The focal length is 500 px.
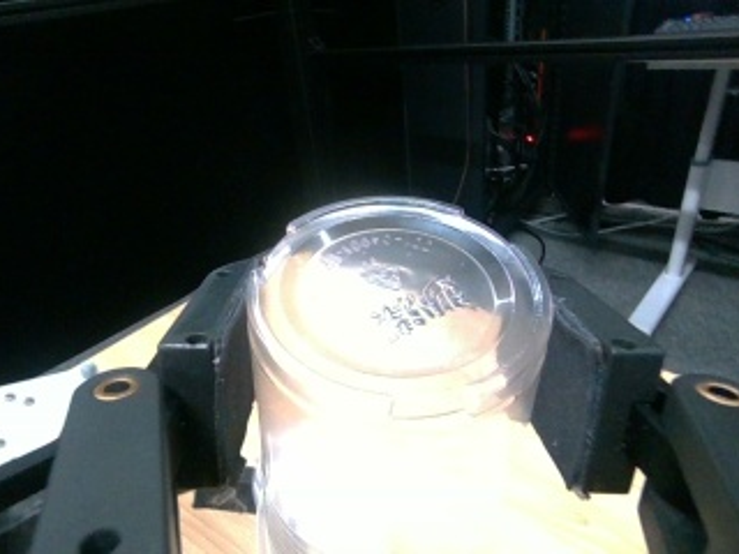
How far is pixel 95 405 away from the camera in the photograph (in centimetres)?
6.3

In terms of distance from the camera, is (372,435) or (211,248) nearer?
(372,435)

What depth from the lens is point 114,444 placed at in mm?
57

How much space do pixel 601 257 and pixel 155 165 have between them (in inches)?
58.74

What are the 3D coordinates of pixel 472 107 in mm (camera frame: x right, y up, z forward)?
(307, 512, 1537)

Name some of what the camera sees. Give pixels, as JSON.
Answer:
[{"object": "single clear cup", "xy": [400, 347]}]

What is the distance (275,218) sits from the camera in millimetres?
1528

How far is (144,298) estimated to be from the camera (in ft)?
3.937

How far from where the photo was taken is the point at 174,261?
1.251 meters

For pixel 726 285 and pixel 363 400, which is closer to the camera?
pixel 363 400

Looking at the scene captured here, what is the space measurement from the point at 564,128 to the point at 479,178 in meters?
0.550

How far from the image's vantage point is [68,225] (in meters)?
1.021

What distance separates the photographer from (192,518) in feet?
1.228

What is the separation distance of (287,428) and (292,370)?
0.012 m

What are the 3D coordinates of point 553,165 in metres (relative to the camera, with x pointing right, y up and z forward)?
(0.749, 0.460, 2.112)

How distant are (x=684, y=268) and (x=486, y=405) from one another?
6.147ft

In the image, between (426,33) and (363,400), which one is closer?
(363,400)

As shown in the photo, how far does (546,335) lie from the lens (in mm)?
84
